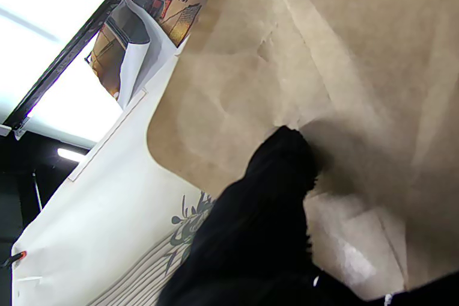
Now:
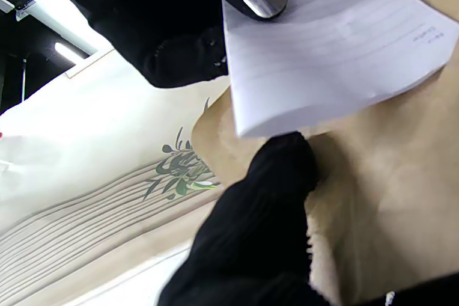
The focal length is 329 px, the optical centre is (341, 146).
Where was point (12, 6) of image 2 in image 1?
[9, 128]
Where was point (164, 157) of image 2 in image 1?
[175, 228]
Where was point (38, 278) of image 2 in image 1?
out of view
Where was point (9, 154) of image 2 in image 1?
[37, 269]
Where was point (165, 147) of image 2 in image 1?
[174, 219]
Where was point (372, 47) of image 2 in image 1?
[238, 119]
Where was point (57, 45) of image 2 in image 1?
[59, 150]
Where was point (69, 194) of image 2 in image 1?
[99, 289]
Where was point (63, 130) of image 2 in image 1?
[79, 231]
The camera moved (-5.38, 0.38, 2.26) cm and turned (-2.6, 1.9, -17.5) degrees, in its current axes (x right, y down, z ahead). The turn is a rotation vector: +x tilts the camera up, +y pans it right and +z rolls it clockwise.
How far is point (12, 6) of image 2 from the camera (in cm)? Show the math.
In image 1: (9, 128)
Lens distortion: too large to triangulate
Estimated depth ≈ 300.0 cm
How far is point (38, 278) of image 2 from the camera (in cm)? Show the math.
In image 1: out of view, so can't triangulate
Estimated depth ≈ 62.3 cm
